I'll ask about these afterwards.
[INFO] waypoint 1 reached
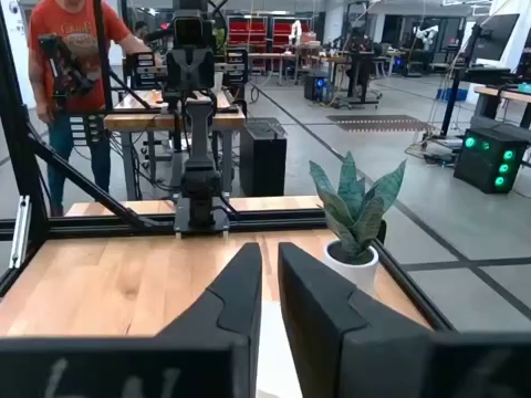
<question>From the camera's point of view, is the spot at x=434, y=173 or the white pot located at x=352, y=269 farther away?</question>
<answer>The spot at x=434, y=173</answer>
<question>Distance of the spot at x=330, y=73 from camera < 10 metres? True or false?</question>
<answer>True</answer>
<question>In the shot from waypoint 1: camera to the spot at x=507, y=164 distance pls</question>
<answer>Roughly 3.31 metres</answer>
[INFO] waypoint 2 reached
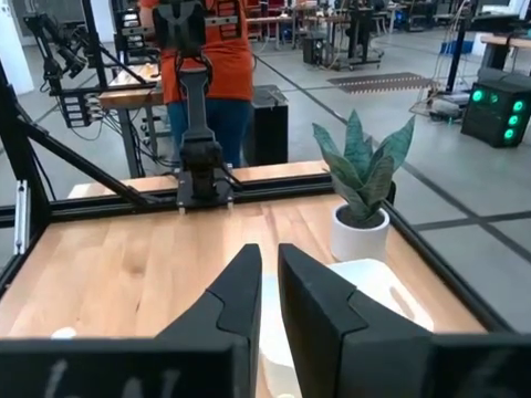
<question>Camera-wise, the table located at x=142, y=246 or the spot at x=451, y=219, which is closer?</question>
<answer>The table located at x=142, y=246</answer>
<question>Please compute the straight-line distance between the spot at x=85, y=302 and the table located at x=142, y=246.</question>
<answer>Roughly 0.16 metres</answer>
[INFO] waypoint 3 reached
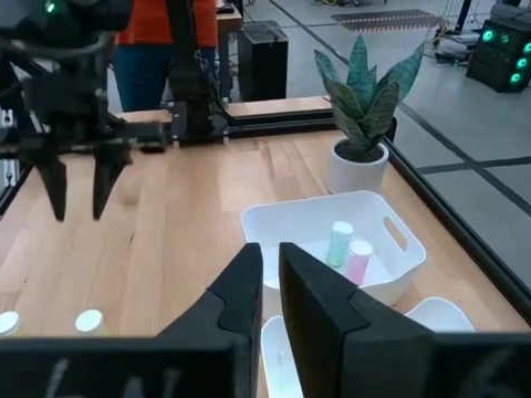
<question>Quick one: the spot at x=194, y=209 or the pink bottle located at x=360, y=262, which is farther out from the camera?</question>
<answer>The spot at x=194, y=209</answer>
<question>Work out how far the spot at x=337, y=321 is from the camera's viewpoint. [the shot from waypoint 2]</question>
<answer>Roughly 0.06 metres</answer>
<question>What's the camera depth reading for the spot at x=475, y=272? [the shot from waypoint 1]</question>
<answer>Roughly 2.23 metres</answer>
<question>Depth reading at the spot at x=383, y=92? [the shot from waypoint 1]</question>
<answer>Roughly 6.87 metres</answer>
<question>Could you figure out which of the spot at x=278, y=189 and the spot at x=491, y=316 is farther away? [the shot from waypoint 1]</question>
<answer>The spot at x=278, y=189</answer>
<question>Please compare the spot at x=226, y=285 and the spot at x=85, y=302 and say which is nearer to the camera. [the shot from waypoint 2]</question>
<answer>The spot at x=226, y=285</answer>
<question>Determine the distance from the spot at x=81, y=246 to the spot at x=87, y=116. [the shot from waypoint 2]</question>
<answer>Roughly 1.49 metres</answer>
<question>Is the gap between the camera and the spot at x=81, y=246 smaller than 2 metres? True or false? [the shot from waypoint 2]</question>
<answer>True</answer>
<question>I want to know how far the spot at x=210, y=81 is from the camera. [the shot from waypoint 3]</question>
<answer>Roughly 0.71 metres</answer>
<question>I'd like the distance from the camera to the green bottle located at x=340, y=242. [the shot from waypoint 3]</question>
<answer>Roughly 0.47 metres</answer>
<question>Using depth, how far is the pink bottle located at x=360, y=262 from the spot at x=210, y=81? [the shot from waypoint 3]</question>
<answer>Roughly 0.46 metres</answer>
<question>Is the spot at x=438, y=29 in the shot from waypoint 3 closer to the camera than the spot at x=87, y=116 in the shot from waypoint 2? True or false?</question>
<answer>False</answer>
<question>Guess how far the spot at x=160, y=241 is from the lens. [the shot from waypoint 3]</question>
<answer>Roughly 0.53 metres</answer>
